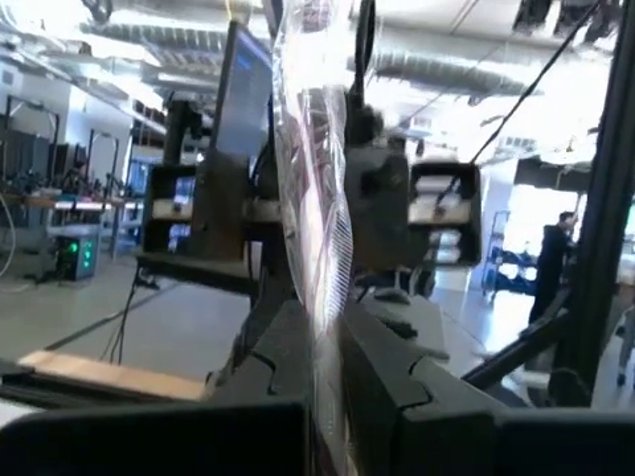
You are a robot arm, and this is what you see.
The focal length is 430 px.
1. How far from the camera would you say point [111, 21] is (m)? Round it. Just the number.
4.16
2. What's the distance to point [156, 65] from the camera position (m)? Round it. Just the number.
5.01
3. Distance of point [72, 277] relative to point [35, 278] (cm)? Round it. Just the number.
34
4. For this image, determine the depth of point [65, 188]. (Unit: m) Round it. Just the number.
4.57
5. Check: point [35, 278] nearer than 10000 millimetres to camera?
yes
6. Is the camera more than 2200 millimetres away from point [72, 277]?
yes
